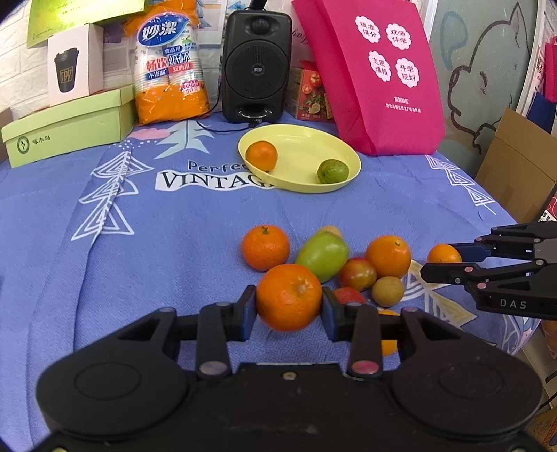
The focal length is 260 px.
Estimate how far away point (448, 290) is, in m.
0.21
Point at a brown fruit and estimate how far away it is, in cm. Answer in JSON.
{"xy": [387, 291], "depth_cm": 18.8}
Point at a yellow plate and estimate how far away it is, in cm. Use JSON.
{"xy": [299, 190], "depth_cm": 31.4}
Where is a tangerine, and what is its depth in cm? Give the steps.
Position in the image: (265, 248)
Edges: (242, 257), (288, 236)
Span in the image = sqrt((288 - 242)^2 + (257 - 236)^2) = 51 px
Real span: about 4.2 cm
Distance from the camera = focal length * real span / span in the image = 260 * 4.2 / 51 = 21.4 cm
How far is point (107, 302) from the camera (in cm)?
16.1
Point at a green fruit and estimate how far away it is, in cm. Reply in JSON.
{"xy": [332, 171], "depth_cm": 32.0}
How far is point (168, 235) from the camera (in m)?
0.23
